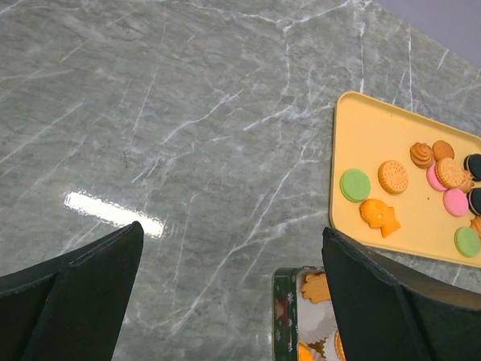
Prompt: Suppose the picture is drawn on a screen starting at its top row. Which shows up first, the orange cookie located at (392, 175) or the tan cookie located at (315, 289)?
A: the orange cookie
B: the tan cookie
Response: A: the orange cookie

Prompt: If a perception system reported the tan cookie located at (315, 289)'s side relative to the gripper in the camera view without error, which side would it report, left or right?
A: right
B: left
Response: A: right

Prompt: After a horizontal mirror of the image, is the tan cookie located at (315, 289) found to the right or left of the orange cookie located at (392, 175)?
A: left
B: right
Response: B: right

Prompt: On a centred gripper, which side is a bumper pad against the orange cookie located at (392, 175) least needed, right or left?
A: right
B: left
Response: B: left

